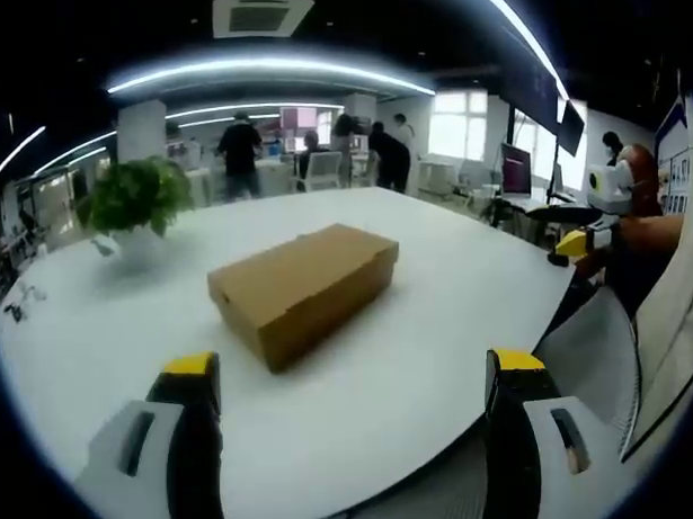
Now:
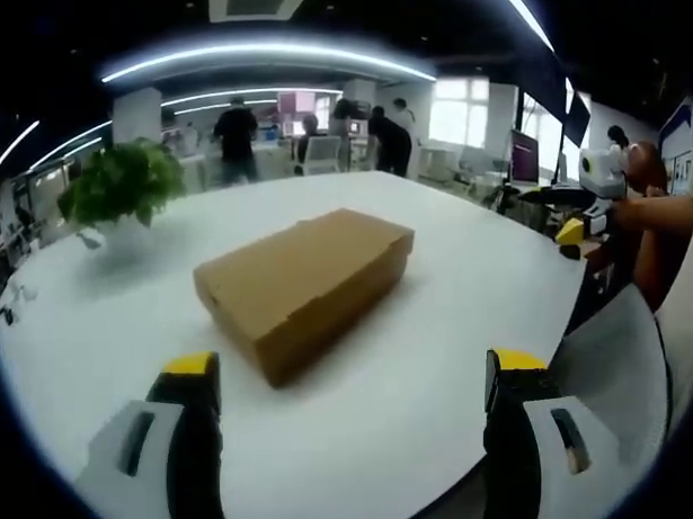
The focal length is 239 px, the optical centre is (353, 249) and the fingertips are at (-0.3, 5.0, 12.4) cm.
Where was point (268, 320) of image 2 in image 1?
[270, 312]
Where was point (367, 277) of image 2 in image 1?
[357, 281]
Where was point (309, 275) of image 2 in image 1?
[305, 278]
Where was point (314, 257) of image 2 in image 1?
[310, 264]
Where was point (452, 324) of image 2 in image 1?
[435, 324]
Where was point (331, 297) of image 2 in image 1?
[324, 297]
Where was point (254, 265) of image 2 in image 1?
[259, 270]
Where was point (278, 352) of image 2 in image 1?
[279, 342]
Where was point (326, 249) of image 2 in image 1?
[320, 258]
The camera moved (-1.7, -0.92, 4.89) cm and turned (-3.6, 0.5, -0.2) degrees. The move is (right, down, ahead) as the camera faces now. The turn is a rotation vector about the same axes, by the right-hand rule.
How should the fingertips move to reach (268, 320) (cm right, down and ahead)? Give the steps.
In image 1: (270, 312)
Lens distortion: small
Corrected for the turn = (270, 312) rotated by (3.6, -0.5, 0.2) degrees = (269, 296)
Disparity in y = 296 - 320 = -24 px
Pixels from centre = 296 - 249 = 47 px
Depth = (focal length * move down - pixels from centre * move ahead) / disparity = (239 * (-0.92) - 47 * 4.89) / (-24) = (-219.88 - 229.83) / (-24) = -449.71 / (-24) = 18.7 cm
Right of the camera ~ -7.2 cm
Down from the camera ~ 6.1 cm
From the fingertips = (right, down, depth) - fingertips = (-7.2, 6.1, 18.7) - (-0.3, 5.0, 12.4) = (-6.9, 1.1, 6.3) cm
Would the fingertips close on that exact spot? no
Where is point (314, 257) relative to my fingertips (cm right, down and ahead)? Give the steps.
In image 1: (310, 264)
Lens distortion: small
Corrected for the turn = (310, 264) rotated by (3.6, -0.5, 0.2) degrees = (308, 249)
Disparity in y = 249 - 257 = -8 px, too small to triangulate
Depth by eye ~ 29.5 cm
Right of the camera = (x - centre x) * depth / focal length = (314 - 353) * 29.5 / 239 = -4.8 cm
Down from the camera = (y - centre y) * depth / focal length = (257 - 249) * 29.5 / 239 = 1.0 cm
From the fingertips = (right, down, depth) - fingertips = (-4.8, 1.0, 29.5) - (-0.3, 5.0, 12.4) = (-4.5, -4.0, 17.1) cm
Would the fingertips close on that exact spot? no
